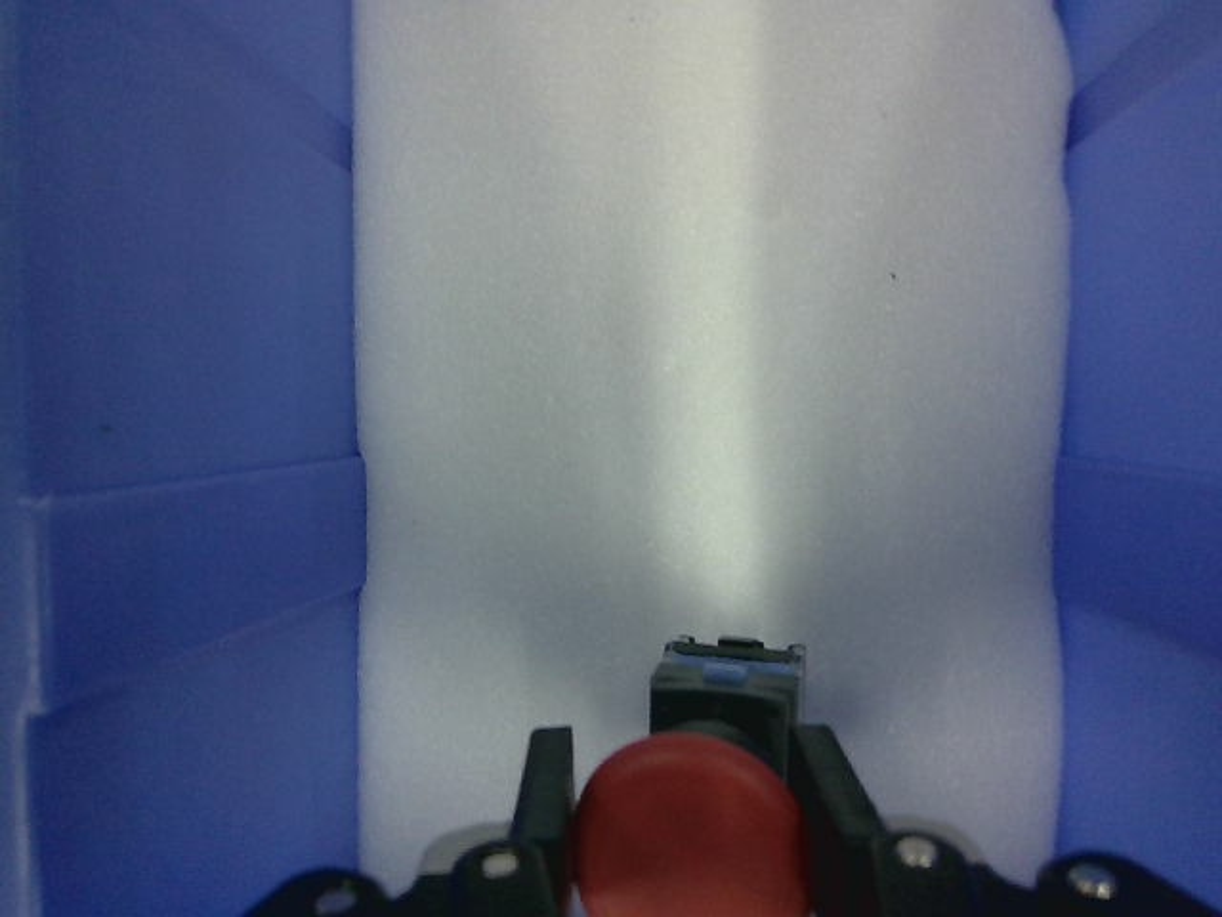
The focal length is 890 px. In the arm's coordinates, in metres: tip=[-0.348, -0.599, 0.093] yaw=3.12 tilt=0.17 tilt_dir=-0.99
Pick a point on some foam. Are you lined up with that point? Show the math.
Foam: pixel (711, 268)
Spot straight below the gripper: (680, 778)
Error right in the image ≈ 0.008 m
Error up in the image ≈ 0.105 m
Image right, in the arm's axes = (cos(yaw), sin(yaw)) = (cos(3.12), sin(3.12)) = (-1.000, 0.022)
Image up, in the arm's axes = (-sin(yaw), cos(yaw)) = (-0.022, -1.000)
Move = error right × image right + error up × image up = 0.008 × (-1.000, 0.022) + 0.105 × (-0.022, -1.000) = (-0.010, -0.105) m
Goal = tip + move = (-0.348, -0.599) + (-0.010, -0.105) = (-0.358, -0.704) m
Length of the move = √((-0.010)² + (-0.105)²) = 0.105 m
Lined up (within 0.02 m)? 0.105 ≥ 0.02, so no
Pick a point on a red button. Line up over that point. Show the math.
Red button: pixel (690, 826)
Spot straight below the gripper: (680, 778)
Error right in the image ≈ 0.002 m
Error up in the image ≈ 0.000 m
Image right, in the arm's axes = (cos(yaw), sin(yaw)) = (cos(3.12), sin(3.12)) = (-1.000, 0.022)
Image up, in the arm's axes = (-sin(yaw), cos(yaw)) = (-0.022, -1.000)
Move = error right × image right + error up × image up = 0.002 × (-1.000, 0.022) + 0.000 × (-0.022, -1.000) = (-0.002, 0.000) m
Goal = tip + move = (-0.348, -0.599) + (-0.002, 0.000) = (-0.350, -0.599) m
Length of the move = √((-0.002)² + 0.000²) = 0.002 m
Lined up before the move (within 0.02 m)? 0.002 < 0.02, so yes
